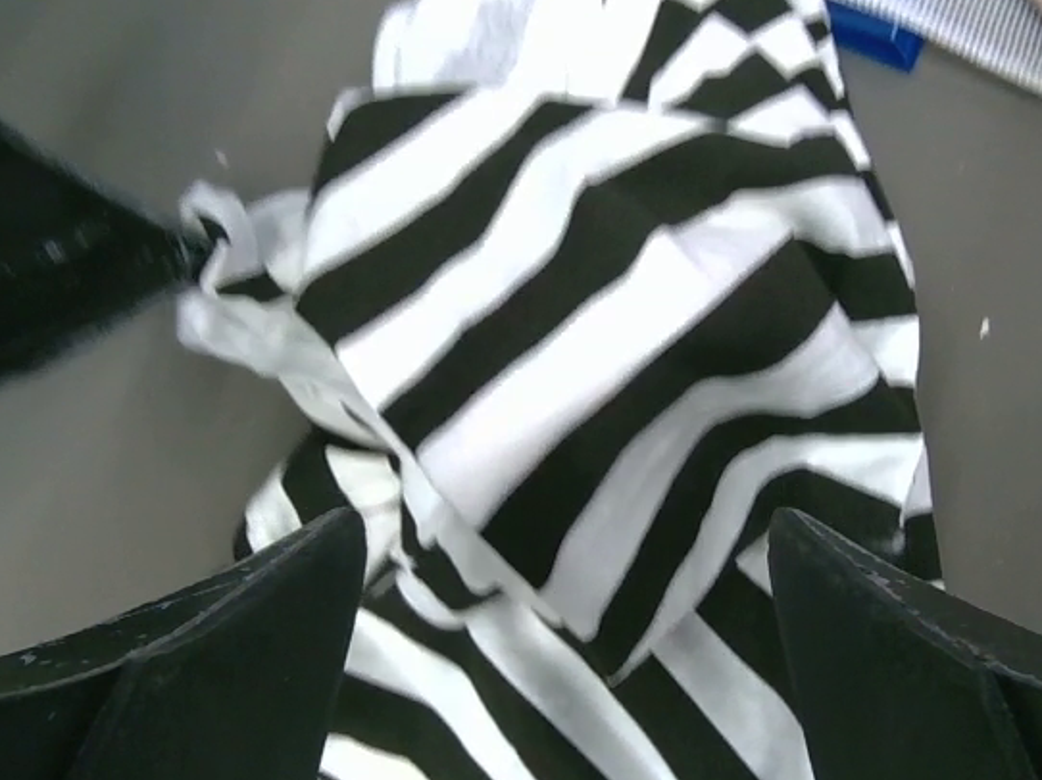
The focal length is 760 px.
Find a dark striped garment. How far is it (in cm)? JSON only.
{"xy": [581, 335], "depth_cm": 14.8}
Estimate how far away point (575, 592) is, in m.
0.154
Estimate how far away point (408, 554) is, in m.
0.192
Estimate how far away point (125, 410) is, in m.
0.255
